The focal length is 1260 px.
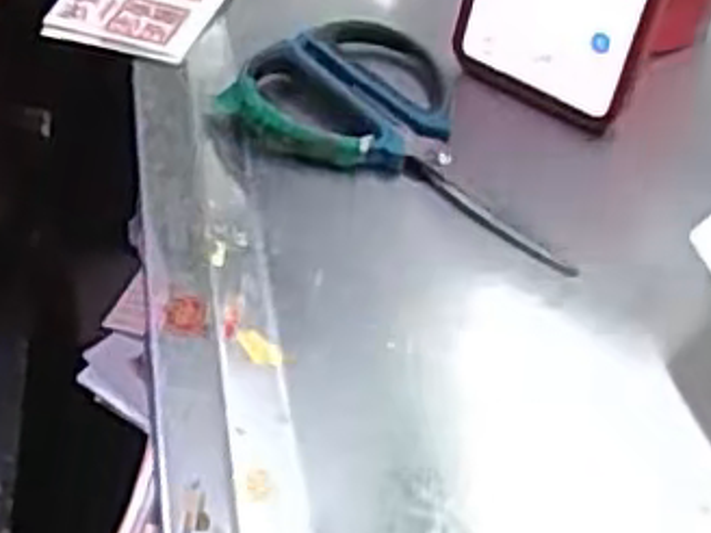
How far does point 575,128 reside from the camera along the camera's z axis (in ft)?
1.767

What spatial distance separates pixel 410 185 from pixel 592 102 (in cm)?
8.7

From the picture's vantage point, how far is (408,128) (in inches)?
20.42

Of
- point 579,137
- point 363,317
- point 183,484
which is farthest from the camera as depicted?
point 579,137

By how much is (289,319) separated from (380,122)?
102 millimetres

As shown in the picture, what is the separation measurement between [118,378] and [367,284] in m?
0.341

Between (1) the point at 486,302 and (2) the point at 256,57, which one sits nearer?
(1) the point at 486,302

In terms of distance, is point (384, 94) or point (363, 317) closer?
point (363, 317)

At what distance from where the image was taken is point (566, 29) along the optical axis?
529 millimetres

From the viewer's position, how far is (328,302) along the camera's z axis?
1.544 ft

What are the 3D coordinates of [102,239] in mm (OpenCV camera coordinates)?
(-246, -26, 1217)

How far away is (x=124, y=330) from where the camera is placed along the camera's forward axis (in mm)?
783

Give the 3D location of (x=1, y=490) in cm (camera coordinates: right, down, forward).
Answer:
(-24.0, 15.3, 84.5)

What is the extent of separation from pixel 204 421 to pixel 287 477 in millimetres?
32

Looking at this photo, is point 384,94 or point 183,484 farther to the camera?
point 384,94

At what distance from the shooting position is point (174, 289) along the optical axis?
17.92 inches

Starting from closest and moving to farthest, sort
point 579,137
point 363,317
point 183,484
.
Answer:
point 183,484
point 363,317
point 579,137

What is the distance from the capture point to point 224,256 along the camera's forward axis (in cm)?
46.8

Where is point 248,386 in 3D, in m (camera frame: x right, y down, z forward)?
(-0.036, 0.040, 0.427)

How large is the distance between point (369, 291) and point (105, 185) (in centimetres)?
75.2

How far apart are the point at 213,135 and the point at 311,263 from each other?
8.5 centimetres

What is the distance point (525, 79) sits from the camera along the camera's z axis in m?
0.549

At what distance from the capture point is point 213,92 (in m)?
0.542
